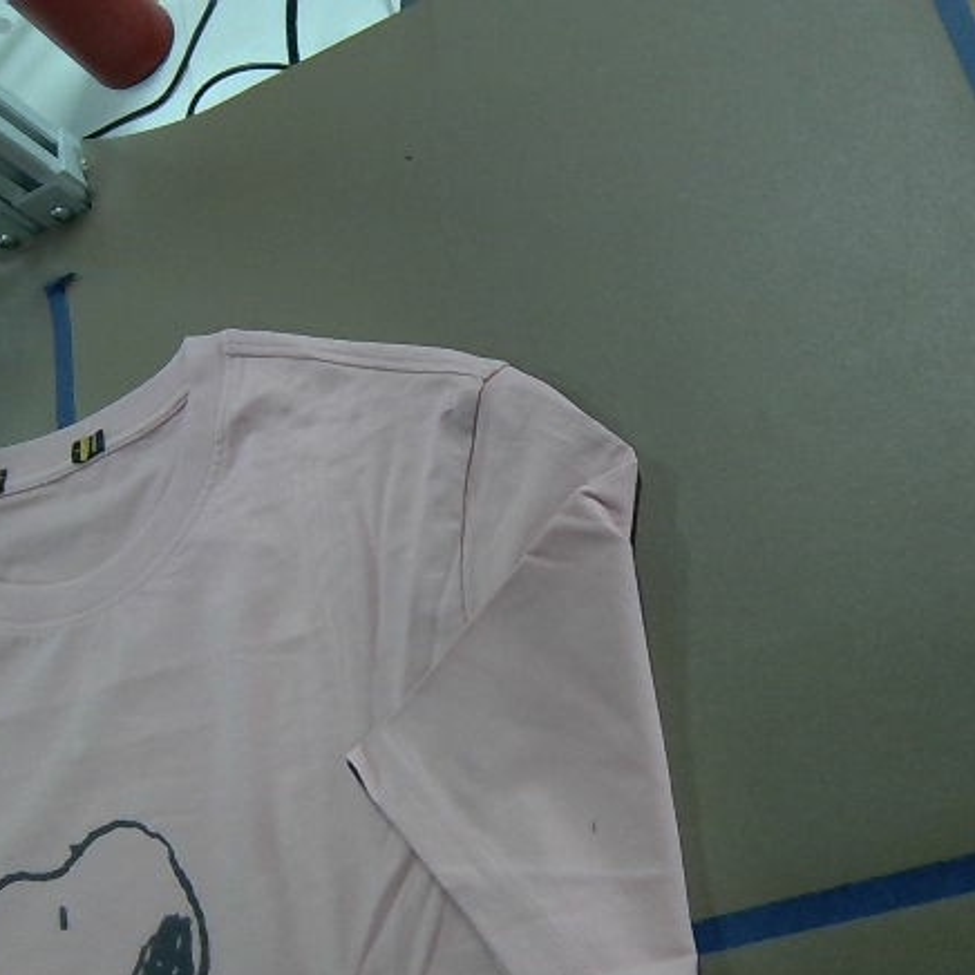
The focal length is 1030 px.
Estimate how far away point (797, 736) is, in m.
0.322
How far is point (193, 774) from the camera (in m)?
0.392
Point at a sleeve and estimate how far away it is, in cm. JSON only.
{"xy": [517, 770], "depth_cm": 34.8}
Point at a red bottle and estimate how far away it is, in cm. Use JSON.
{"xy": [119, 39], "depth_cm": 64.6}
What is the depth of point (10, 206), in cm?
47.8
